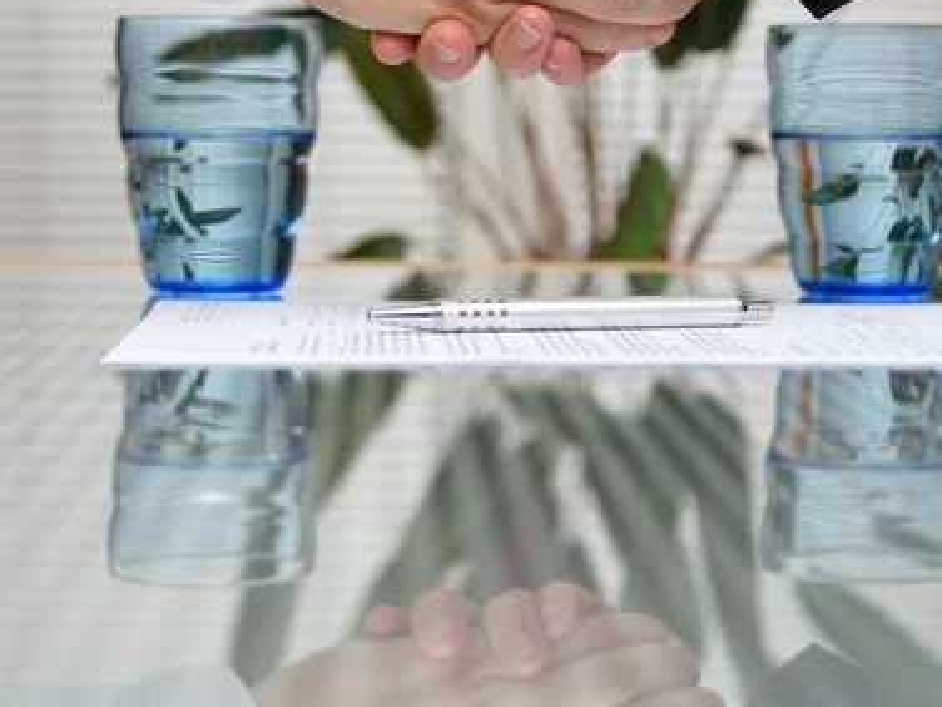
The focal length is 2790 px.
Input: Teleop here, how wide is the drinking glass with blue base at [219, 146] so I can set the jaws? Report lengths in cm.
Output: 6.6
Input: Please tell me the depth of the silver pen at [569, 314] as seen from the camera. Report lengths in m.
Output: 0.884
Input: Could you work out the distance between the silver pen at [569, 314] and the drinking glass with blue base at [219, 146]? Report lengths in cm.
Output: 16.5
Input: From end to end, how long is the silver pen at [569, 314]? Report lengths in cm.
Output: 12.8
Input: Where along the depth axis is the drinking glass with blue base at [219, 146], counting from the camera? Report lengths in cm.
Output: 98.0
